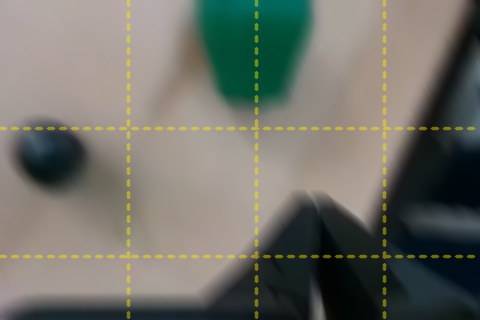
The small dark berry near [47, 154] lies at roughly fourteen centimetres from the camera.
